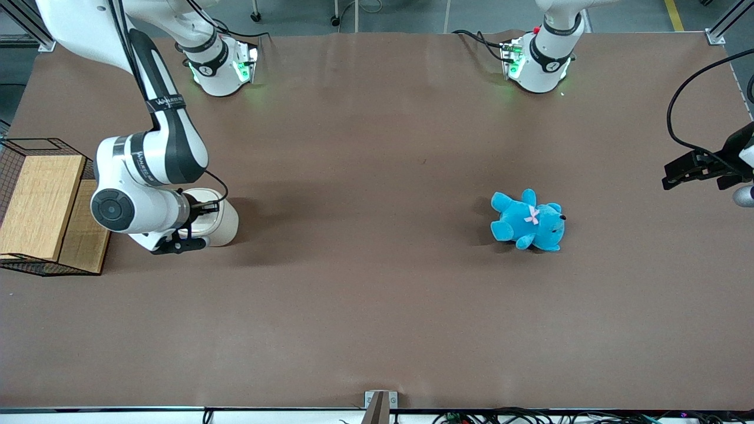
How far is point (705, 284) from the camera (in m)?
1.05
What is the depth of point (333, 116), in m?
1.26
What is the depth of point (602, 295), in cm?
104.2
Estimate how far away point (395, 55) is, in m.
1.33
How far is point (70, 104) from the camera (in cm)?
129.2
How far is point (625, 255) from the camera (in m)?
1.08
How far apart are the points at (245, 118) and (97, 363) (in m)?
0.80
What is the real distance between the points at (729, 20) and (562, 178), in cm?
86.1
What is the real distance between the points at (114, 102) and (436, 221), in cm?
113.3
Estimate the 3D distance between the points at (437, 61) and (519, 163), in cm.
45.0
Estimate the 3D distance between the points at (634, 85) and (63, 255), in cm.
182.7
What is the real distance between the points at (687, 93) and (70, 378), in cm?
199.2
